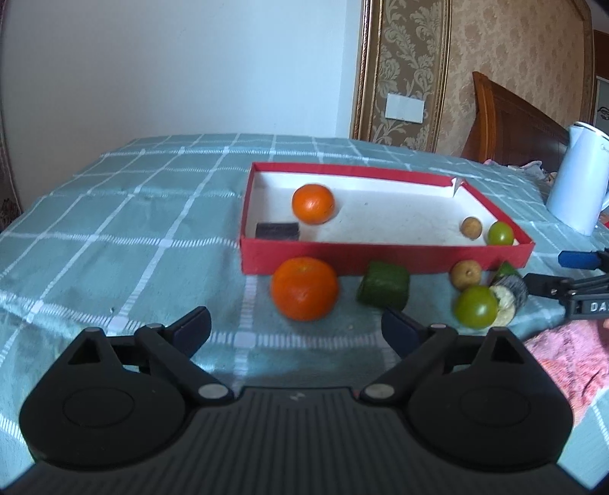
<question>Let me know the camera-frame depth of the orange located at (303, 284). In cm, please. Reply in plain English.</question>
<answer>The distance from the camera to the orange located at (303, 284) is 17.0 cm.</answer>
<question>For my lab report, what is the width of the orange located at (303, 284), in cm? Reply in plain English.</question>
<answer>The estimated width of the orange located at (303, 284) is 4.3 cm.</answer>
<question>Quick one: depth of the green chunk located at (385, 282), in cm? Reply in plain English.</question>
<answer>The range from the camera to the green chunk located at (385, 282) is 18.2 cm.</answer>
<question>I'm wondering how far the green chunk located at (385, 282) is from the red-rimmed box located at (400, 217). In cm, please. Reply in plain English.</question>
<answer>The red-rimmed box located at (400, 217) and the green chunk located at (385, 282) sit about 15.9 cm from each other.</answer>
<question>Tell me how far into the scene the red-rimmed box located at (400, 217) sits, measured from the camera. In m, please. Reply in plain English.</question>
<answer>The red-rimmed box located at (400, 217) sits 0.317 m from the camera.</answer>
